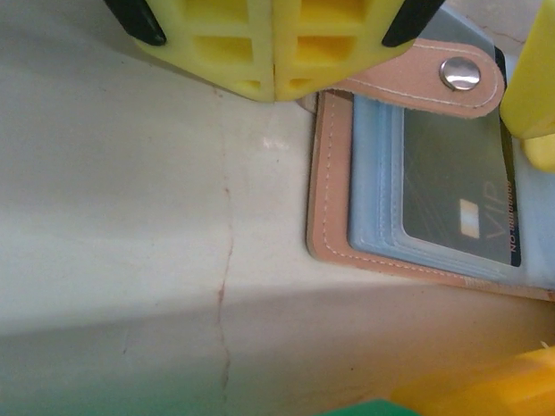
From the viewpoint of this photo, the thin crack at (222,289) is 74 millimeters away.
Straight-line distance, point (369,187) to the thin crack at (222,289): 44 millimeters.
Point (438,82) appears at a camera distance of 92 millimeters.
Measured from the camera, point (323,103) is 93 millimeters away.
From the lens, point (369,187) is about 89 millimeters away.
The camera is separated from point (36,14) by 69 millimeters.
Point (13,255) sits 59 millimeters from the camera.
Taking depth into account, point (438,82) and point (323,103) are 31 millimeters apart.
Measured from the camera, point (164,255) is 70 millimeters away.
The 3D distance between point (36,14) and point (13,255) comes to 47 millimeters.
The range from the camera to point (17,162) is 62 millimeters.
